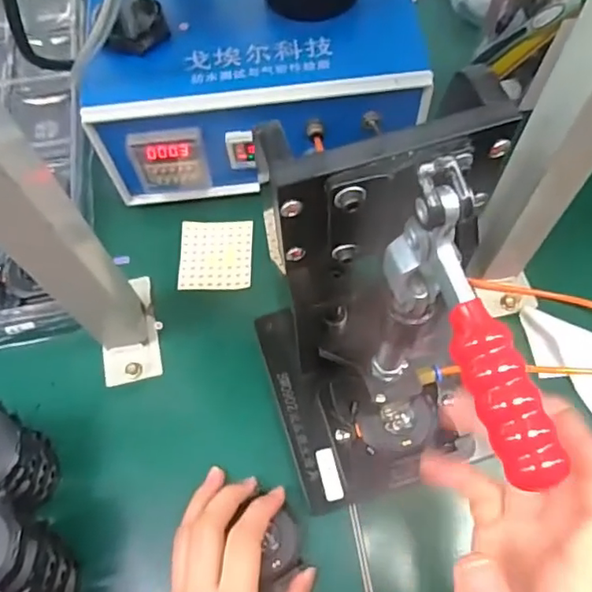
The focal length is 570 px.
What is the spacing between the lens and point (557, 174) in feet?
0.98

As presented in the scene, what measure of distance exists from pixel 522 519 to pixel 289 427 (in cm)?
15.4

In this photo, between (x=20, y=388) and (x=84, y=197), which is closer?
(x=20, y=388)

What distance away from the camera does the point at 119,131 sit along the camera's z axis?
380 millimetres

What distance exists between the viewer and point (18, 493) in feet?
1.07

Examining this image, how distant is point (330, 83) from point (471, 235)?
0.16 metres

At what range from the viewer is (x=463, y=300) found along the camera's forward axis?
0.607 feet

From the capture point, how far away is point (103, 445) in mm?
386

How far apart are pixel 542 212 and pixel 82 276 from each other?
0.867ft

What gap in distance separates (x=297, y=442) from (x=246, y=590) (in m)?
0.09

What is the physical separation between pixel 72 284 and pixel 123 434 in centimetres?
13.1

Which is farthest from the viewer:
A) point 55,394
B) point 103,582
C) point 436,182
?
point 55,394

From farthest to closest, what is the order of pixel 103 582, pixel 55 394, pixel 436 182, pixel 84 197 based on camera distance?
pixel 84 197 > pixel 55 394 > pixel 103 582 > pixel 436 182

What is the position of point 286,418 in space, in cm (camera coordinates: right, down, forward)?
(-0.6, 7.8, 36.1)

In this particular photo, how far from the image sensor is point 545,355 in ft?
1.29

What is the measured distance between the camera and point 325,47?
0.38 metres

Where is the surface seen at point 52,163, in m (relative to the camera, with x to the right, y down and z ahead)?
(-0.200, -0.109, 0.465)

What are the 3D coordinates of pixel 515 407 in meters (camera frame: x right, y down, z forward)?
(0.068, 0.034, 0.175)

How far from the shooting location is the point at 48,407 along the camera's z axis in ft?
1.28

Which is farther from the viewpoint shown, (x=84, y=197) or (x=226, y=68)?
(x=84, y=197)

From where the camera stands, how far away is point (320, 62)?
1.215 feet

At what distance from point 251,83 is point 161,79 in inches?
3.52
